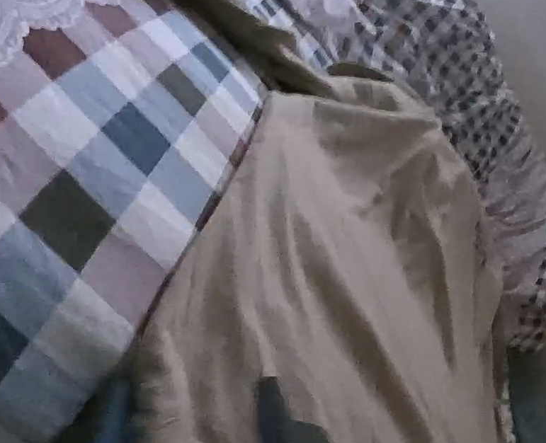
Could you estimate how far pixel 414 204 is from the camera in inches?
15.65

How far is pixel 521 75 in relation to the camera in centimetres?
128.0

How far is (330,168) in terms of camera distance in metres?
0.307

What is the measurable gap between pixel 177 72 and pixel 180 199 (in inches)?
3.01

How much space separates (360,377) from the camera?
226 mm

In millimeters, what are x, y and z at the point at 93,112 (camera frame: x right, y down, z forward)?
(-64, -42, 148)

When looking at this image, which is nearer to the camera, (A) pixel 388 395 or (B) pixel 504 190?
(A) pixel 388 395

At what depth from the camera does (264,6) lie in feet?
1.685

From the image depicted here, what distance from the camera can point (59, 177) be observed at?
126mm

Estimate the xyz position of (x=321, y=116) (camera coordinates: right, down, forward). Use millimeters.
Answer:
(39, -80, 326)

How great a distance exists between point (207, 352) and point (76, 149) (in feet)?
0.276

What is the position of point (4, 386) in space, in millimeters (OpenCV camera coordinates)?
(-70, 43, 93)

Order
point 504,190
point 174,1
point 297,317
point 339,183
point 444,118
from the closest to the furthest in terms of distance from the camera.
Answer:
1. point 297,317
2. point 174,1
3. point 339,183
4. point 444,118
5. point 504,190

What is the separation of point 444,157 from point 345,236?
0.922 feet

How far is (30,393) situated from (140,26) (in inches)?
6.90

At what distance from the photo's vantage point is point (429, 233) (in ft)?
1.311

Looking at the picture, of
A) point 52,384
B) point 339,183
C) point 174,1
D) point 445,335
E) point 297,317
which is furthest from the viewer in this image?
point 445,335

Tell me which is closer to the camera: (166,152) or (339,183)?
(166,152)

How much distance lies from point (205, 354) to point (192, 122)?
0.341 ft

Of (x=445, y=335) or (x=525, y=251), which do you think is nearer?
(x=445, y=335)

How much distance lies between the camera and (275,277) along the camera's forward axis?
0.192m

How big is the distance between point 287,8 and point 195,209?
512mm

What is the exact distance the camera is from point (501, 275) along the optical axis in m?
0.652
